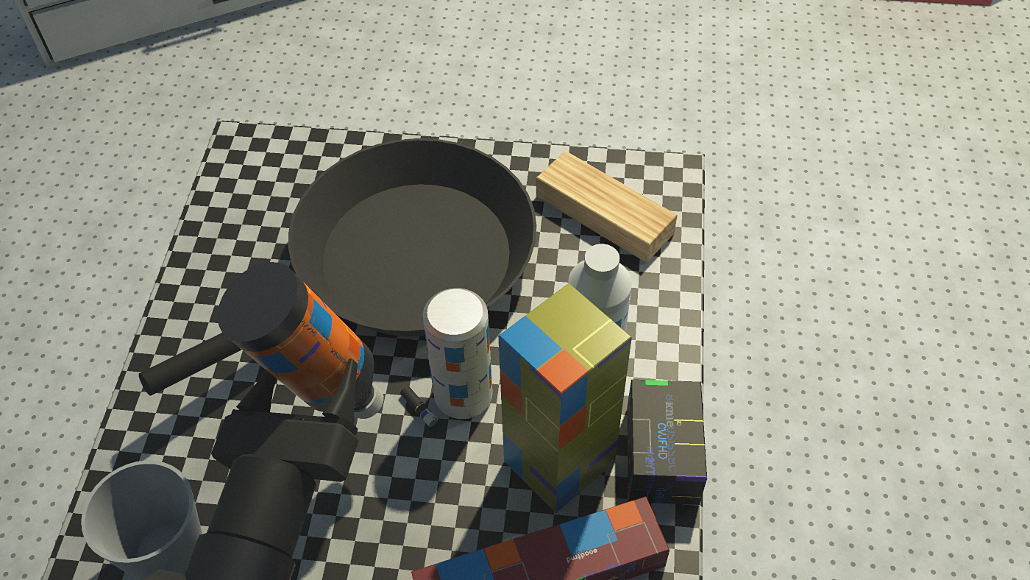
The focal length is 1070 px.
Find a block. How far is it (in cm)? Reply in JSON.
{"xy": [606, 206], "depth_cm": 106.3}
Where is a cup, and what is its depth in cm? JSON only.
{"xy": [143, 519], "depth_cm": 87.9}
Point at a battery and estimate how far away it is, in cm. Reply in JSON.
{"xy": [418, 406], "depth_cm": 95.4}
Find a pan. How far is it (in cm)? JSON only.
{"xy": [396, 240], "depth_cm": 107.5}
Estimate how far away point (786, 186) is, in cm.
197.2
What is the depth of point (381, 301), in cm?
103.1
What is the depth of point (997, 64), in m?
2.158
